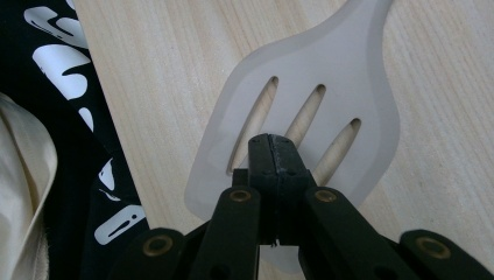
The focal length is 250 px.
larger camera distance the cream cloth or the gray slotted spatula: the cream cloth
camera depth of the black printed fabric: 151 millimeters
